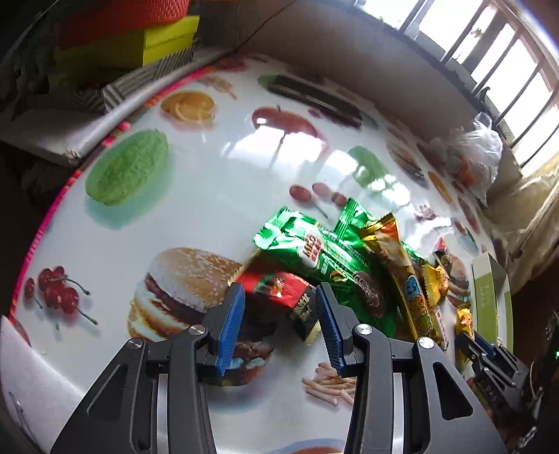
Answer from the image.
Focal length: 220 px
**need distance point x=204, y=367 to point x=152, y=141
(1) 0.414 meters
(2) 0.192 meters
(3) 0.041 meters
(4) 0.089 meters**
(2)

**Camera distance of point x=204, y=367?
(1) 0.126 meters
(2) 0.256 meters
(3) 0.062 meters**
(3)

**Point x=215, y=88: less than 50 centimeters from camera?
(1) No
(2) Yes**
(2)

